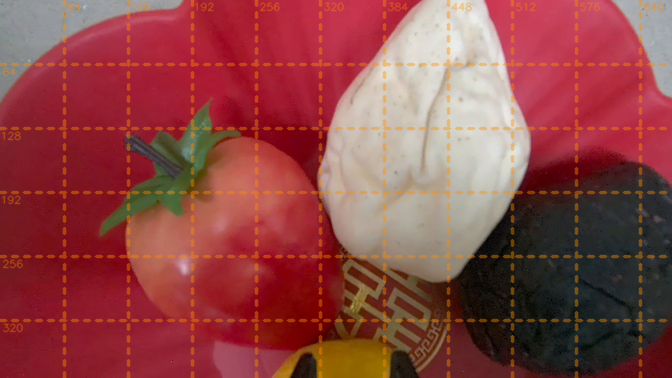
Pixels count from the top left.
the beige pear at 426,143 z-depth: 90 mm.
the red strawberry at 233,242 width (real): 73 mm.
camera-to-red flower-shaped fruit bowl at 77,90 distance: 102 mm.
